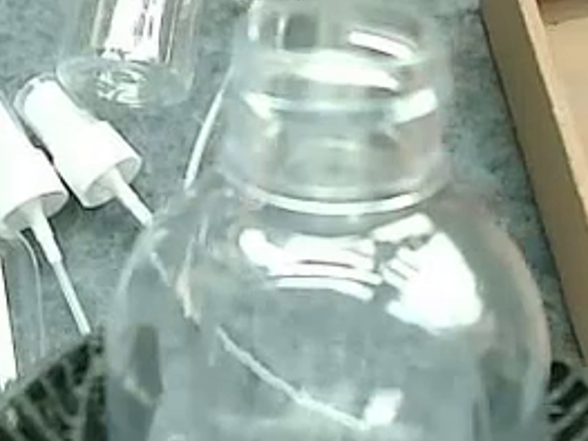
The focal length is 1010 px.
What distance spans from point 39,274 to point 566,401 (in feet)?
0.75

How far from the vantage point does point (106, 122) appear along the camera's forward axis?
12.33 inches

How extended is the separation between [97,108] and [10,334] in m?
0.08

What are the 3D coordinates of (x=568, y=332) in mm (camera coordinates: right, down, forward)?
(85, 34, 317)

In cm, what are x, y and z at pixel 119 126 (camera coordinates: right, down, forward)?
(-5.7, -3.1, 32.8)

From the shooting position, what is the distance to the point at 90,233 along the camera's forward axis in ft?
1.04

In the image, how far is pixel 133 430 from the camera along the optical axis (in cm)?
11.3

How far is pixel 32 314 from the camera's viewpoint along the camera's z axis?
1.015 feet

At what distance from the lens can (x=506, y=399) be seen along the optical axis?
10.6cm

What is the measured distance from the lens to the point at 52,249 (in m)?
0.31

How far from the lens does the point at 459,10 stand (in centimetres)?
34.6

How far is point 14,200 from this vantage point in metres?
0.30

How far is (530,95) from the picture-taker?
0.31 metres

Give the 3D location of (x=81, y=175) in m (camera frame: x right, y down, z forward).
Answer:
(-0.064, -0.014, 0.304)
